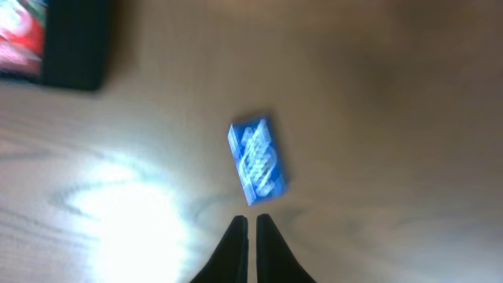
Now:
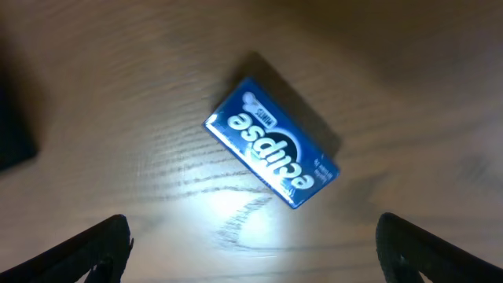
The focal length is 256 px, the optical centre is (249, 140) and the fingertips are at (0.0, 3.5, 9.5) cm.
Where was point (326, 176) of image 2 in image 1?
[277, 193]
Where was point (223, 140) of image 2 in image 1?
[231, 147]
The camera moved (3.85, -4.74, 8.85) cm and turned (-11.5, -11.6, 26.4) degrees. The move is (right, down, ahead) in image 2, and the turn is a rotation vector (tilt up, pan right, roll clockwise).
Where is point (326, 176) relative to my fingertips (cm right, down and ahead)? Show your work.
Same point in image 1: (277, 193)
Lens distortion: small
With the camera's turn undone = (277, 193) rotated by (11.5, 11.6, -26.4) degrees = (339, 113)
Disparity in y = 113 - 176 = -63 px
Pixels from centre = 113 - 140 = -27 px
Depth = (focal length * move down - pixels from centre * move ahead) / disparity = (256 * (-4.74) - (-27) * 8.85) / (-63) = (-1213.44 - (-238.95)) / (-63) = -974.49 / (-63) = 15.5 cm
Right of the camera = (x - centre x) * depth / focal length = (326 - 249) * 15.5 / 256 = 4.7 cm
Down from the camera = (y - centre y) * depth / focal length = (176 - 140) * 15.5 / 256 = 2.2 cm
From the fingertips = (right, down, depth) - fingertips = (4.7, 2.2, 15.5) - (0.0, 3.5, 9.5) = (4.7, -1.3, 6.0) cm
Between the fingers? no
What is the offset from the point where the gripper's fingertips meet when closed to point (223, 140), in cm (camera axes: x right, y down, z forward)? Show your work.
Same point in image 1: (231, 147)
Lens distortion: small
With the camera's turn undone = (231, 147) rotated by (11.5, 11.6, -26.4) degrees = (275, 92)
Disparity in x = 275 - 223 = 52 px
Pixels from centre = 275 - 249 = 26 px
Depth = (focal length * move right - pixels from centre * move ahead) / disparity = (256 * 3.85 - 26 * 8.85) / 52 = (985.6 - 230.1) / 52 = 755.5 / 52 = 14.5 cm
Right of the camera = (x - centre x) * depth / focal length = (223 - 249) * 14.5 / 256 = -1.5 cm
Down from the camera = (y - centre y) * depth / focal length = (140 - 140) * 14.5 / 256 = 0.0 cm
From the fingertips = (right, down, depth) - fingertips = (-1.5, 0.0, 14.5) - (0.0, 3.5, 9.5) = (-1.5, -3.5, 5.0) cm
Between the fingers? no
